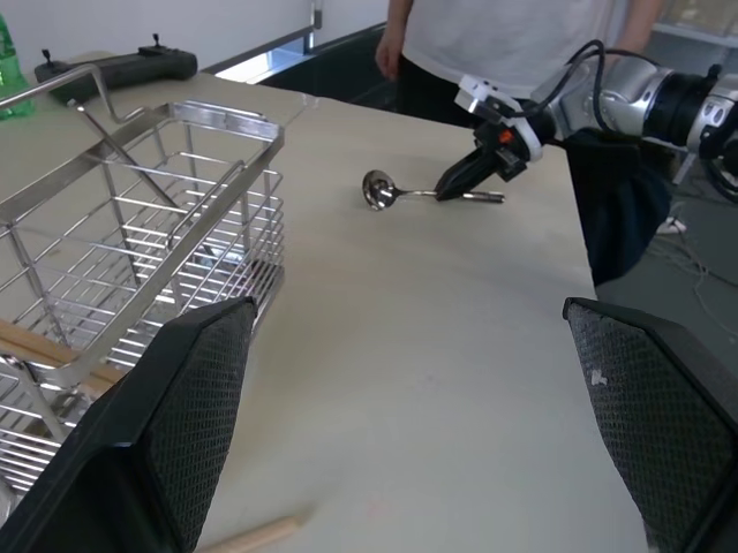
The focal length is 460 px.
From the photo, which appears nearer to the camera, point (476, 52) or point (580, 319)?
point (580, 319)

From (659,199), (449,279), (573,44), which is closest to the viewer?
(449,279)

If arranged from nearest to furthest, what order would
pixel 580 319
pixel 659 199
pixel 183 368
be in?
1. pixel 183 368
2. pixel 580 319
3. pixel 659 199

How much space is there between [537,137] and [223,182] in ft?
1.140

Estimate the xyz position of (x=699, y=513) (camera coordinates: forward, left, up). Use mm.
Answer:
(62, -45, -32)

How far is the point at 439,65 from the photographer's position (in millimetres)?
857

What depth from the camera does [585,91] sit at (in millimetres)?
426

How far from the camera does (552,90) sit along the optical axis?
0.441m

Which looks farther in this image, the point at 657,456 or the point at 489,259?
the point at 489,259

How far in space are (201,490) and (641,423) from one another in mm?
72

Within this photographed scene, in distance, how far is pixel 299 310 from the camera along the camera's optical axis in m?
0.353

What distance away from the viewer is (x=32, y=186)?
21.3cm

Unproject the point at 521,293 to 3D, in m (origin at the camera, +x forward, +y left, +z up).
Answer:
(0.408, -0.136, -0.013)

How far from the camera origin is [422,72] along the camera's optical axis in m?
0.872

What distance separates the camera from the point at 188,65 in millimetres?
695

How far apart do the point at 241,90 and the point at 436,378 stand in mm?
587

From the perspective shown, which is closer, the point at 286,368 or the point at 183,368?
the point at 183,368

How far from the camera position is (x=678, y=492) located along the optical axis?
2.58 inches

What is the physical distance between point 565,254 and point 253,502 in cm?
37.6

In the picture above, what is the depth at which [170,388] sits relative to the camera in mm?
63

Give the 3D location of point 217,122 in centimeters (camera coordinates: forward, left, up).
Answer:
(29.3, 9.8, 10.1)

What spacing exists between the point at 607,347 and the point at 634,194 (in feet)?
4.070
